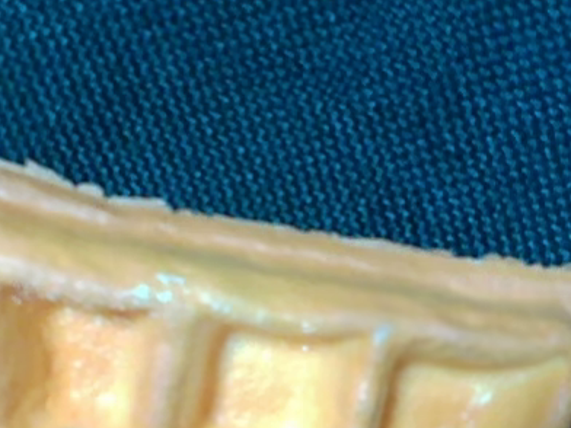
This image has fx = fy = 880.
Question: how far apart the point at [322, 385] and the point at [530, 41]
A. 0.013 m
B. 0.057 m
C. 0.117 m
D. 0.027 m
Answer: B. 0.057 m

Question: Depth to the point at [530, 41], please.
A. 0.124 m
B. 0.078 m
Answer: A. 0.124 m

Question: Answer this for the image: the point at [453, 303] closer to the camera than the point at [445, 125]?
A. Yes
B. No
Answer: A. Yes

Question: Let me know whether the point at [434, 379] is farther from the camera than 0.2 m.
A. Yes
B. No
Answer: B. No

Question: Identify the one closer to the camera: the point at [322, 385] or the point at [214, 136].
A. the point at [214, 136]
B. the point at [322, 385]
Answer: B. the point at [322, 385]

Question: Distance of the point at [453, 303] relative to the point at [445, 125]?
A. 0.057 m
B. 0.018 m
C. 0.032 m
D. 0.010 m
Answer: C. 0.032 m

